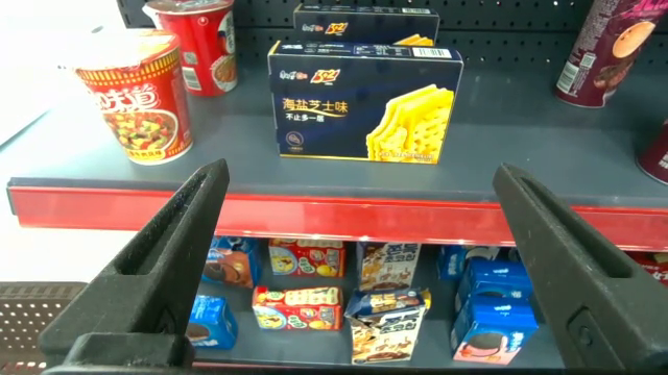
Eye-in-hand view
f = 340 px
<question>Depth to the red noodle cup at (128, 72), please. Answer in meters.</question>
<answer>0.248m</answer>
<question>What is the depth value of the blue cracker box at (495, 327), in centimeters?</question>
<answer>47.5cm</answer>
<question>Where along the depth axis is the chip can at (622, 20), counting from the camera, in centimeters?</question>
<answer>33.4cm</answer>
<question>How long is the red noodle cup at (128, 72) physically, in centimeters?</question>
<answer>11.8cm</answer>
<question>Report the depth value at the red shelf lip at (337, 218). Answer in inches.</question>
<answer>11.0in</answer>
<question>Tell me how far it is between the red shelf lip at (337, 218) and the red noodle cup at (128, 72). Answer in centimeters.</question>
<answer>19.2cm</answer>
